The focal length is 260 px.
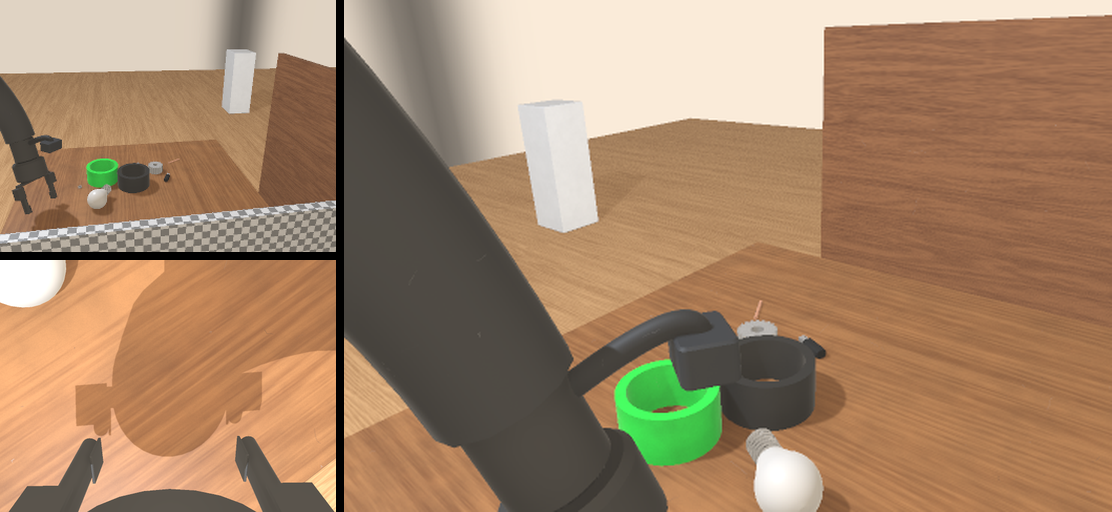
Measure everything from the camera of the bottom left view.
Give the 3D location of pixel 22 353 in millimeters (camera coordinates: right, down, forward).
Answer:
(-97, -21, 175)

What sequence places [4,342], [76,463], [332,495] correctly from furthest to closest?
[332,495]
[4,342]
[76,463]

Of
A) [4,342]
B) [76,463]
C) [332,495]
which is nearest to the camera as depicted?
[76,463]

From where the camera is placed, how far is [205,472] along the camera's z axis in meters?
0.188

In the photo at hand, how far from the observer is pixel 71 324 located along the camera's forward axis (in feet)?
0.585

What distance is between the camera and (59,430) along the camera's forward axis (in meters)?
0.178

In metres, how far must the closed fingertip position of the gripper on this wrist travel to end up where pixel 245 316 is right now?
0.109

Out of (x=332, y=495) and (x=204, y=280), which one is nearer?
(x=204, y=280)

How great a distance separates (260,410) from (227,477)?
54 mm

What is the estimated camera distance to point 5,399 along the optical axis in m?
0.174

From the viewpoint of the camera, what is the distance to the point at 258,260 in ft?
0.631

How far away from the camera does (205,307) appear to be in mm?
188

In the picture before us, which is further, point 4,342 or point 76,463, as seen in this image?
point 4,342

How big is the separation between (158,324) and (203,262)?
55 mm

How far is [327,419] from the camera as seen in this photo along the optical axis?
0.651 feet

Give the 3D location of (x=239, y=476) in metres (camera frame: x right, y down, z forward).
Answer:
(0.051, 0.065, 0.191)

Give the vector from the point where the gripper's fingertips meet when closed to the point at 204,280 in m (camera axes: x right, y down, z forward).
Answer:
(0.025, -0.112, 0.031)

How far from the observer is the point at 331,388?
7.82 inches

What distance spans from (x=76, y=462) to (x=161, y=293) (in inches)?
4.82

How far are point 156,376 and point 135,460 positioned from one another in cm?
6.0

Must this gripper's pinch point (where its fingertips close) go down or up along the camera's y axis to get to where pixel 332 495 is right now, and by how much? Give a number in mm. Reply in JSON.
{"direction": "down", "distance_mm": 325}

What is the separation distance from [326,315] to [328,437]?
9.1 cm

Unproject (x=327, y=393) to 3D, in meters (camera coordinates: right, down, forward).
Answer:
(0.120, 0.005, 0.198)

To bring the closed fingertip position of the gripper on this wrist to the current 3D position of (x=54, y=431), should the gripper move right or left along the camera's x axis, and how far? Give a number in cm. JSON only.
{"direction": "left", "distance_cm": 7.7}

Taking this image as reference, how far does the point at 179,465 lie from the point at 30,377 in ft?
0.387

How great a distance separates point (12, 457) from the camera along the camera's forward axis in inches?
6.87

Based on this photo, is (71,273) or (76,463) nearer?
(76,463)
